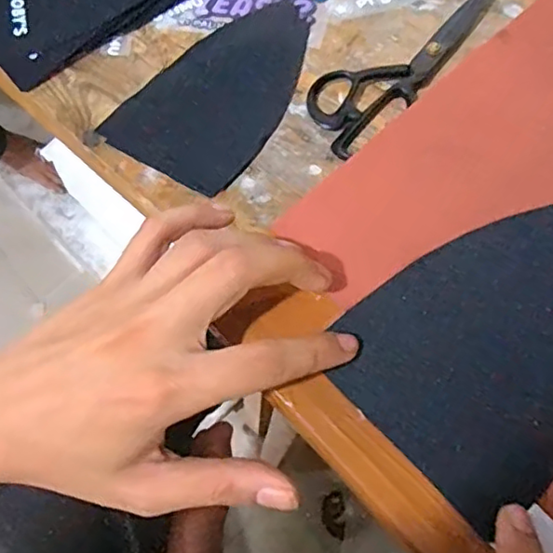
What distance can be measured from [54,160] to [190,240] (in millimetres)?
1032

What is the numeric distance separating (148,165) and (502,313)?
29.0 centimetres

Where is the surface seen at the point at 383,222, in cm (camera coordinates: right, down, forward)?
(5.0, -2.6, 30.0)

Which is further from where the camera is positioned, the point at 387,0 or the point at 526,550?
the point at 387,0

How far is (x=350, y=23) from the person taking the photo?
20.81 inches

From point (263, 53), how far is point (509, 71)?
24.0 centimetres

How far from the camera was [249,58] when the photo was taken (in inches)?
20.10

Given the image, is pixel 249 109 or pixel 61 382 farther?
pixel 249 109

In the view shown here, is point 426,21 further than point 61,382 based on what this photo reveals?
Yes

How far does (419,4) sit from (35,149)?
87.4cm

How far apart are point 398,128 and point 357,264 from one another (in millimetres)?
78

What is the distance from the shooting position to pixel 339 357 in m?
0.26

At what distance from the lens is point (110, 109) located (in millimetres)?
486

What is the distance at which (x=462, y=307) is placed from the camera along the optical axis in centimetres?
29.1

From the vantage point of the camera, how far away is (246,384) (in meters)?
0.25

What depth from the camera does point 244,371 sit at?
0.808 feet

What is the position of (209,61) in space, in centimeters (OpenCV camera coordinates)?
(-5.7, -18.3, 50.9)

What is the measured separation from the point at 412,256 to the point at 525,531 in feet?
0.39

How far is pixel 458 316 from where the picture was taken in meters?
0.29

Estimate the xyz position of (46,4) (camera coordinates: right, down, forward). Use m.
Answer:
(-0.206, -0.245, 0.518)

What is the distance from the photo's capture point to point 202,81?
0.50 m
